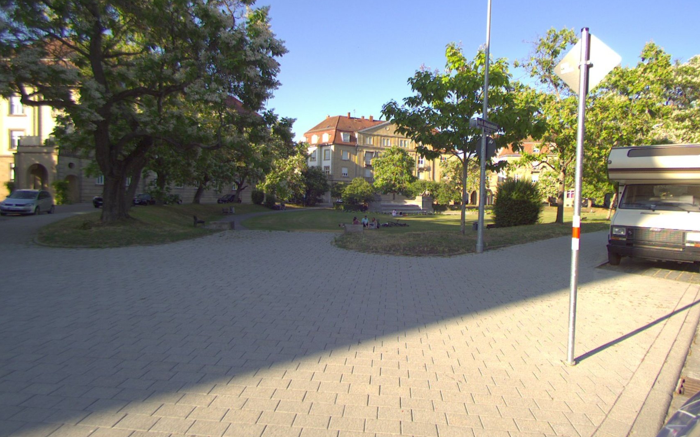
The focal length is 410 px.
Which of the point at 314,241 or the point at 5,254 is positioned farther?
the point at 314,241

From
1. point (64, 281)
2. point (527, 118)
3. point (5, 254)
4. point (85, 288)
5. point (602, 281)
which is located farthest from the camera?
point (527, 118)

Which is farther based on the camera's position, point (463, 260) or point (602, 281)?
point (463, 260)

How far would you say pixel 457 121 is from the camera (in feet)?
38.6

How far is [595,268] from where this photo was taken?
8.54 m

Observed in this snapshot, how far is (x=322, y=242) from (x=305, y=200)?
2227 inches

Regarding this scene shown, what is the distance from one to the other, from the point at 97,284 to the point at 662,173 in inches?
446

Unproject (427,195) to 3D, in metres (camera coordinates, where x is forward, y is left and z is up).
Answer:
(77.75, -14.91, 4.35)

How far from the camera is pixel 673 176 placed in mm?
8894

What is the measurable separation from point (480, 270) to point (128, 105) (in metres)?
16.7

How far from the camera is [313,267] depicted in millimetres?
7778

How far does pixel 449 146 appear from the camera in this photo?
1360cm

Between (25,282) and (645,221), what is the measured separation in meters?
11.6

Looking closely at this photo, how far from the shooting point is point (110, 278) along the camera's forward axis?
263 inches

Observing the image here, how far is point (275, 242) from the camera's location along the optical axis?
11012 millimetres

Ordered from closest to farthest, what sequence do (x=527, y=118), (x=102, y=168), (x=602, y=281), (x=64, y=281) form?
(x=64, y=281), (x=602, y=281), (x=527, y=118), (x=102, y=168)

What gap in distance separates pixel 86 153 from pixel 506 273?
55.8ft

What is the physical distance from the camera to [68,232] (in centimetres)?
1191

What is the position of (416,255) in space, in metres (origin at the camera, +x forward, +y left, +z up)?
(9.38, -1.55, -0.82)

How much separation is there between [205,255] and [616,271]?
8675mm

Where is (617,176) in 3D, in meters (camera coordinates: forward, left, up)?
(9.67, -6.48, 0.98)

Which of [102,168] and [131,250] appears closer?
[131,250]

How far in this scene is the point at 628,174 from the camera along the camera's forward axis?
9.46 m
